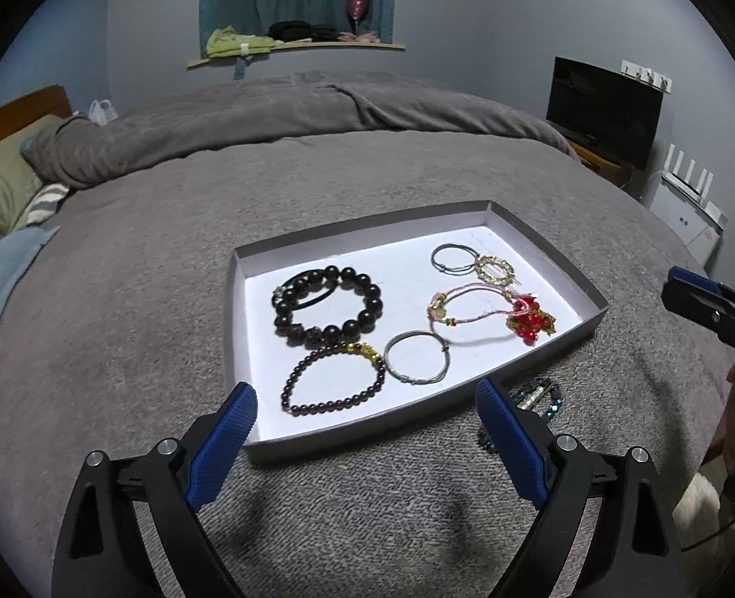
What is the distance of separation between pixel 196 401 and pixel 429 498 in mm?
163

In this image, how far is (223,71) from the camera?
4.698 feet

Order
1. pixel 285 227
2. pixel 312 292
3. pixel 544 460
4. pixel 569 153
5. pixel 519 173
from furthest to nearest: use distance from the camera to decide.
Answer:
pixel 569 153 > pixel 519 173 > pixel 285 227 > pixel 312 292 > pixel 544 460

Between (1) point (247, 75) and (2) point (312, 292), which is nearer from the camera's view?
(2) point (312, 292)

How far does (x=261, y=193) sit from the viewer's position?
407 millimetres

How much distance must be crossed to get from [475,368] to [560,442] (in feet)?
0.437

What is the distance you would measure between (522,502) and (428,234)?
27.1 cm

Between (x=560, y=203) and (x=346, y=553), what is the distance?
0.546 metres

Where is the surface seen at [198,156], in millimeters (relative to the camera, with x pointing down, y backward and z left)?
(-346, -570, 409)

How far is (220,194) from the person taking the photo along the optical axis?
414 millimetres

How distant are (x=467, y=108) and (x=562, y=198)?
0.458 m

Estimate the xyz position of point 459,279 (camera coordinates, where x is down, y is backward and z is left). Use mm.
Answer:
(-18, -266, -86)

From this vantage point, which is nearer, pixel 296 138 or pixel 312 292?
pixel 312 292

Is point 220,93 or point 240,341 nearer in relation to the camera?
point 240,341

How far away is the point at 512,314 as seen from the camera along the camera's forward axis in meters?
0.230

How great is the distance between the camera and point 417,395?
183 mm

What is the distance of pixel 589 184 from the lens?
0.520 metres

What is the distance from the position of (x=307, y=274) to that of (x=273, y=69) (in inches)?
85.50

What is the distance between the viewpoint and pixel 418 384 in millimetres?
189

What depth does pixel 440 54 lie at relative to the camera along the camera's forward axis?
1.753 m

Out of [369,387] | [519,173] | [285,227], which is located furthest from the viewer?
[519,173]

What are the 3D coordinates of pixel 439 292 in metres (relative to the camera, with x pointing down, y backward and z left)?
(-0.006, -0.252, -0.062)

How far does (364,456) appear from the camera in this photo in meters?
0.152
